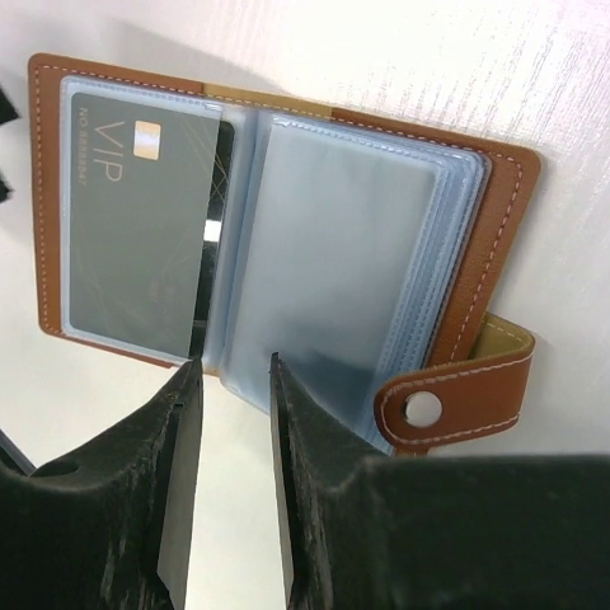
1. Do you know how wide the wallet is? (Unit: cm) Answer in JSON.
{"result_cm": 9.9}
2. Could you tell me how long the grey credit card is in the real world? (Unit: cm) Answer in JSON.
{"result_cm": 8.4}
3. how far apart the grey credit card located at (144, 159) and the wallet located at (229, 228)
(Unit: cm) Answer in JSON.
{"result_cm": 3.4}
